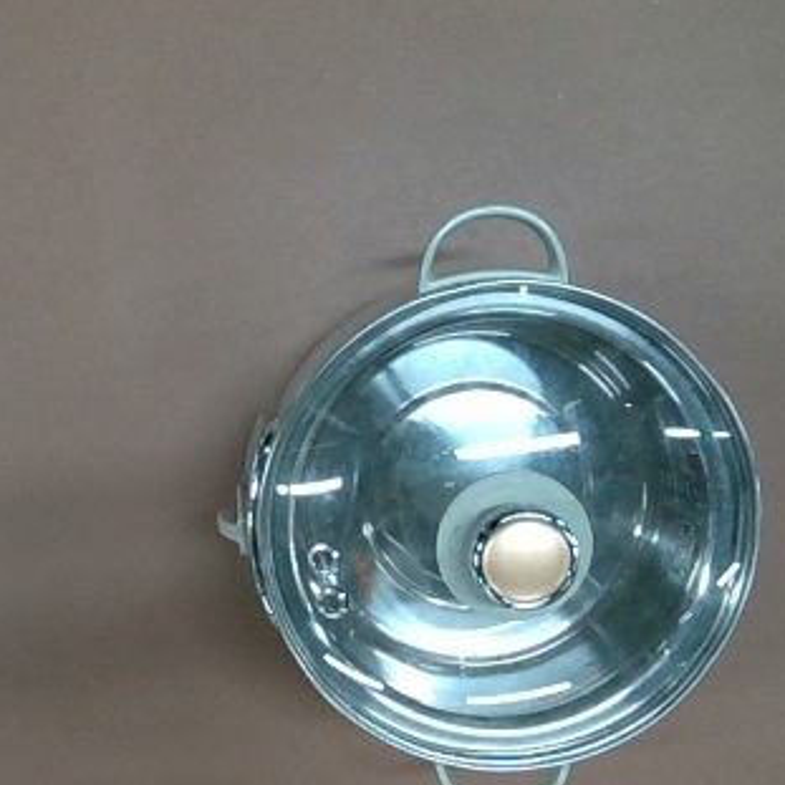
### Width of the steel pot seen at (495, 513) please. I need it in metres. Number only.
0.24

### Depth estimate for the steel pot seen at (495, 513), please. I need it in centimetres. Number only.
43

